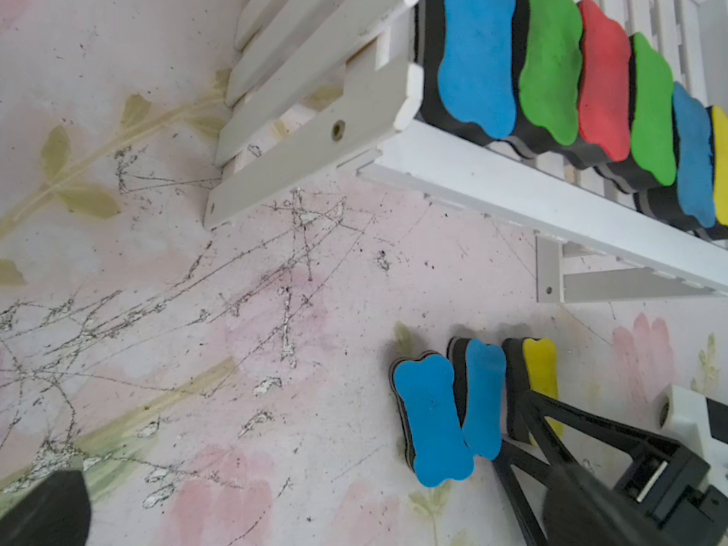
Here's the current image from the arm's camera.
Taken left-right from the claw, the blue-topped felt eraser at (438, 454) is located 76 mm right.
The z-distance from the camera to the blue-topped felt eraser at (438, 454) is 304 mm.
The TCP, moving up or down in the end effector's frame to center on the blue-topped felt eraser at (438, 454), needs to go 170 mm down.
